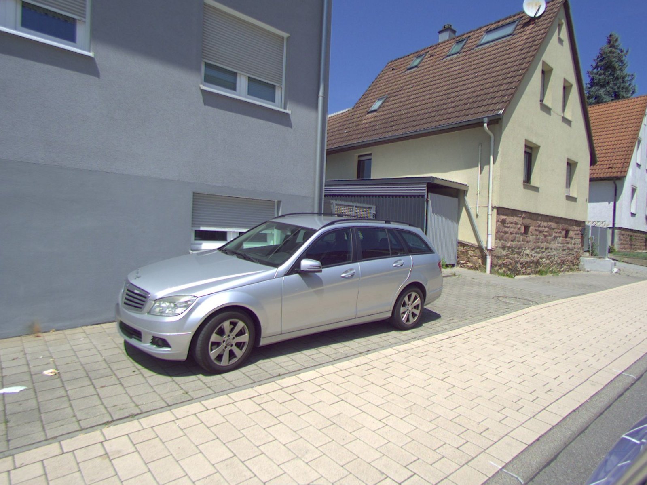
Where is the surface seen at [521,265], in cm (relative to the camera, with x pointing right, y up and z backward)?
(631, -71, -1302)

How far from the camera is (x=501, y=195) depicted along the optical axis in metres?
12.0

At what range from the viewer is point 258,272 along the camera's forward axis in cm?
402

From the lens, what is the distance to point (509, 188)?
12.2m

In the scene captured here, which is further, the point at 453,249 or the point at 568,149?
the point at 568,149

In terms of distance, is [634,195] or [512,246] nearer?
[512,246]

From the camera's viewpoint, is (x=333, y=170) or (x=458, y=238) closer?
(x=458, y=238)

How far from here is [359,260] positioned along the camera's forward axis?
4857 millimetres

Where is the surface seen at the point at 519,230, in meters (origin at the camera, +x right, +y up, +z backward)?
(6.16, 0.37, -12.83)

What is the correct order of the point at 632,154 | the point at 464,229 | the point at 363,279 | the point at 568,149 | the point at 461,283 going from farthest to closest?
the point at 632,154
the point at 568,149
the point at 464,229
the point at 461,283
the point at 363,279

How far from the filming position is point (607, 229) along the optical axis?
19.7 metres

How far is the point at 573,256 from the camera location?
53.1 ft

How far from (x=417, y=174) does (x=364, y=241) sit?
8.78 meters

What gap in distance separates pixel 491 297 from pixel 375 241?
358 cm

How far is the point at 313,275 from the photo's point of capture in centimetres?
441

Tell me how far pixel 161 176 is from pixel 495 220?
9.87m

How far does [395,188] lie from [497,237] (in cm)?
330

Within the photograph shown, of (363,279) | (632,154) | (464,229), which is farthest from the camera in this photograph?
(632,154)

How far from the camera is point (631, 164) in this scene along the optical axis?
21.6 m

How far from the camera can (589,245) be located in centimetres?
1786

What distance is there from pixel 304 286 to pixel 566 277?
12.3 m

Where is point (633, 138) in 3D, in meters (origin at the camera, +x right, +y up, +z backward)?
(16.80, 5.44, -22.18)

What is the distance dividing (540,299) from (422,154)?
7098 millimetres
